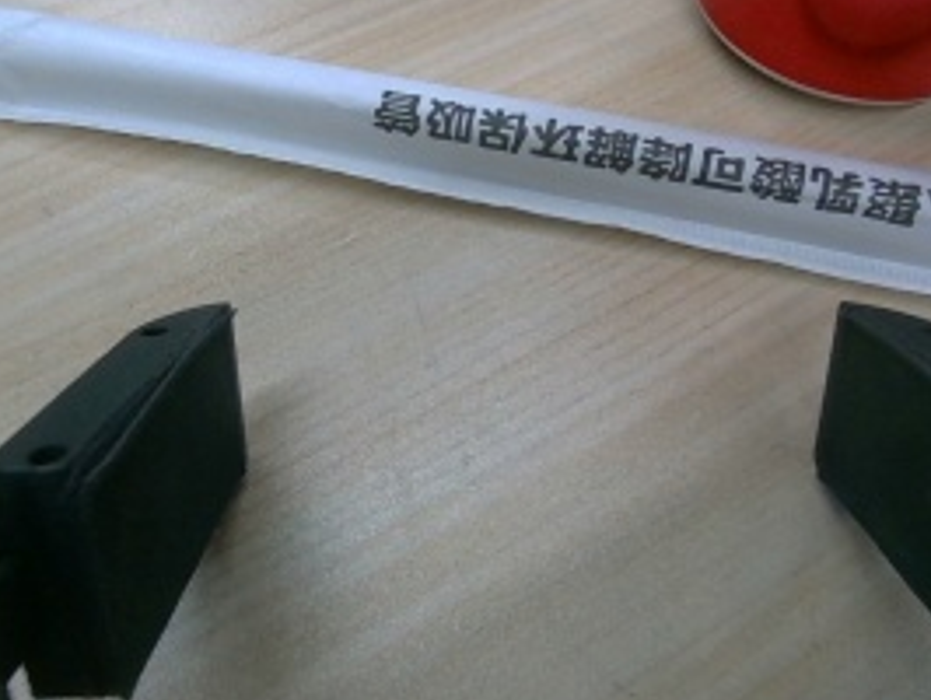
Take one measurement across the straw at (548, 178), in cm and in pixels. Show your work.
Physical size ≈ 1.6 cm
Opposite edges: (542, 215), (561, 111)
Size in the image = √((561 − 542)² + (215 − 111)²) = 106 px
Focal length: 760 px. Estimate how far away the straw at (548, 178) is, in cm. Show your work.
Depth = focal length × physical size ÷ size in the image = 760 × 1.6 ÷ 106 = 11.5 cm
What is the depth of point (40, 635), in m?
0.061
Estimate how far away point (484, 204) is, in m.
0.122
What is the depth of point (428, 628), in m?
0.092
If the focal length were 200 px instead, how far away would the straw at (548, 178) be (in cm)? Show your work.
Depth = focal length × physical size ÷ size in the image = 200 × 1.6 ÷ 106 = 3.0 cm
